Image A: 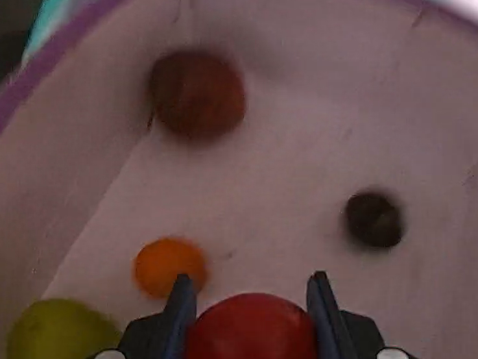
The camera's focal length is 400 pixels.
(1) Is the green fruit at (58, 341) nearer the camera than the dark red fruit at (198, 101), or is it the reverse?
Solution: The green fruit.
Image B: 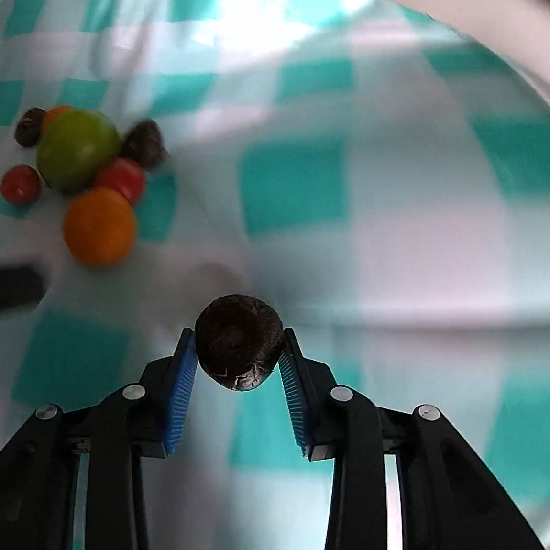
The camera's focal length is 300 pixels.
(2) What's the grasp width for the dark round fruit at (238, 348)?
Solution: 36 mm.
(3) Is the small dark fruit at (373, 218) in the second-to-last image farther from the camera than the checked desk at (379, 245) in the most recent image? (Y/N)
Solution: Y.
